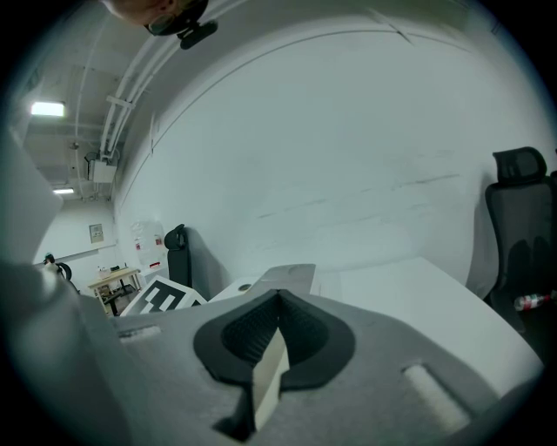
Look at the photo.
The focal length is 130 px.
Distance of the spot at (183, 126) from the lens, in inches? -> 31.7 in
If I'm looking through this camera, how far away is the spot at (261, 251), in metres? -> 0.667 m
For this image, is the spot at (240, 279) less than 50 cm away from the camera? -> nope
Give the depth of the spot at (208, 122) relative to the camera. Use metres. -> 0.704 m
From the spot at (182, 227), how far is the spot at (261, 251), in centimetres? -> 59.3 cm
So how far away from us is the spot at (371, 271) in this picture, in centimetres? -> 45.2 cm
